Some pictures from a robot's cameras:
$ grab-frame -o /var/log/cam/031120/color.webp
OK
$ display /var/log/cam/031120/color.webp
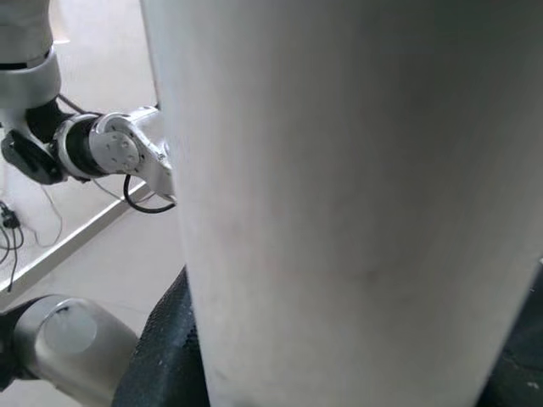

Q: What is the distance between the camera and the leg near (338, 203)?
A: Roughly 1.9 inches from the viewpoint.
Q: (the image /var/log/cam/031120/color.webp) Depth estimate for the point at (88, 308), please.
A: The depth is 14.7 inches.
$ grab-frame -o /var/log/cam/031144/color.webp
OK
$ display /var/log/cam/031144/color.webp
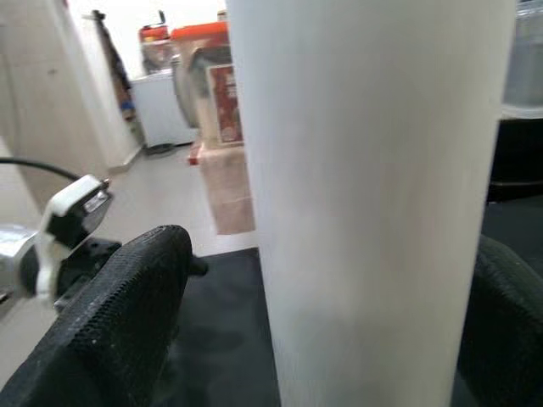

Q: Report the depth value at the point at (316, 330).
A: Estimated at 2.4 inches.
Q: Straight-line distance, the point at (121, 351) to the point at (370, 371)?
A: ~1.8 inches
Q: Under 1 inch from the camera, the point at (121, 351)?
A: no
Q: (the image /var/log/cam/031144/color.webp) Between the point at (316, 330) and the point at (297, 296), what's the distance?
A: I get 0.3 inches.
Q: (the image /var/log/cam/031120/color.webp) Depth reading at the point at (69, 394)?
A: 13.6 inches or so.
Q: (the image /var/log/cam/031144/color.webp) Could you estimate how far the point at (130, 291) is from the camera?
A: Estimated at 2.6 inches.
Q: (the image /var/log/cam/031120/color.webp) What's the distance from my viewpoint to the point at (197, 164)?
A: Close to 2.1 inches.
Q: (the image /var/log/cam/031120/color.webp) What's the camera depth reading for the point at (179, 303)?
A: Depth: 2.7 inches.
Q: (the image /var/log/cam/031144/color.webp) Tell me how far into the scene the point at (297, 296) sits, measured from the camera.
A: The point at (297, 296) sits about 2.4 inches away.
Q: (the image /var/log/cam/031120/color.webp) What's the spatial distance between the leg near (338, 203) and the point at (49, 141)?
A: Around 14.5 inches.
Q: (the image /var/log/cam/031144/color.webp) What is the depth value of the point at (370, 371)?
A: That's 2.4 inches.
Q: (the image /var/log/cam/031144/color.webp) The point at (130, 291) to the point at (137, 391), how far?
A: Close to 0.7 inches.
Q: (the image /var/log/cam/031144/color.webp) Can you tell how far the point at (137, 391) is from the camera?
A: That's 2.5 inches.
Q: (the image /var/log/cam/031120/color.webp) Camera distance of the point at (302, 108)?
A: Approximately 1.7 inches.
